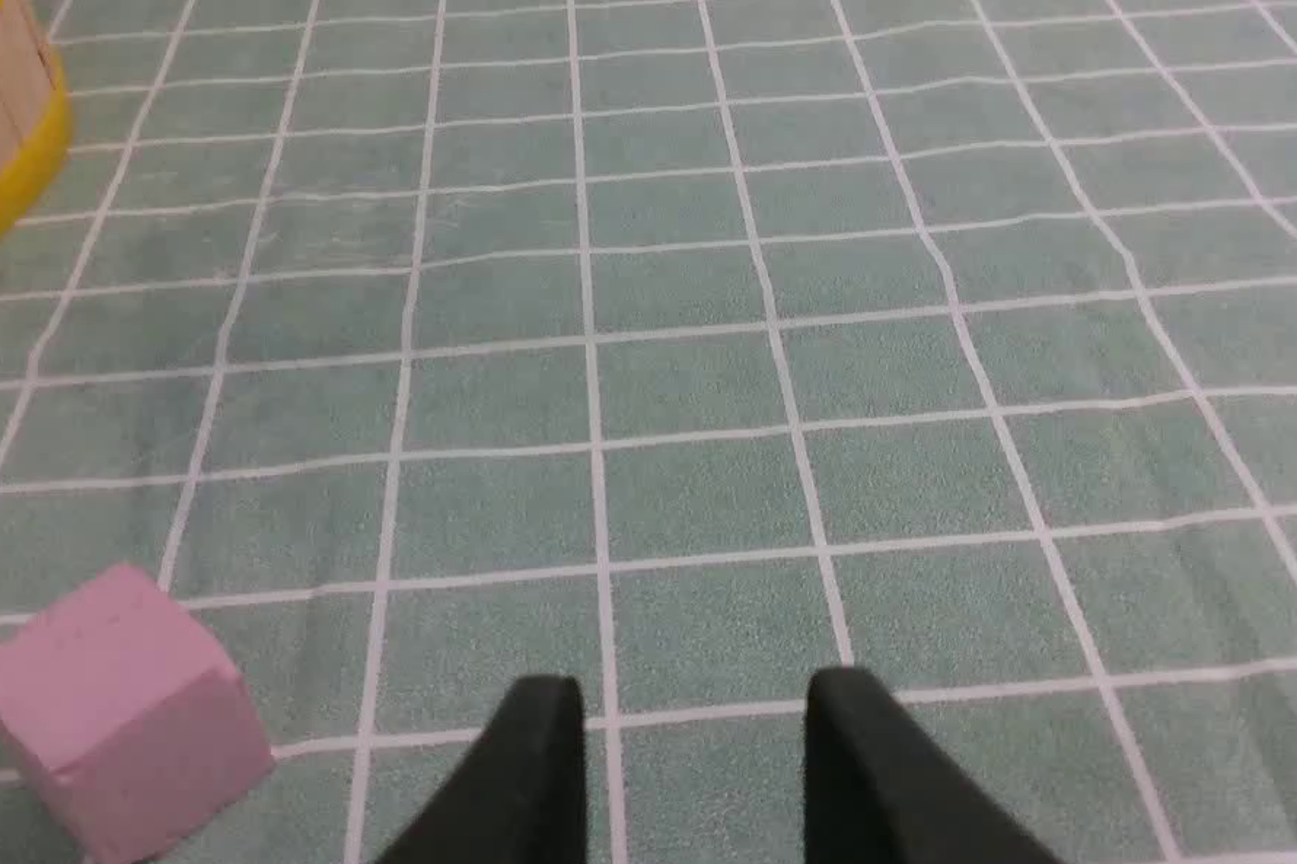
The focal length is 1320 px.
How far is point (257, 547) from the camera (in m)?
0.301
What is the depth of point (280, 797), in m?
0.253
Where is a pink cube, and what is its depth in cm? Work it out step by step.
Position in the image: (112, 713)
Edges: (51, 604), (203, 825)
Apparent size = sqrt((203 - 51)^2 + (825 - 604)^2) = 268 px
Physical size ≈ 4.9 cm
Distance from the camera = focal length * physical size / apparent size = 1320 * 4.9 / 268 = 24.1 cm
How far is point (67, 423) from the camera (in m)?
0.337
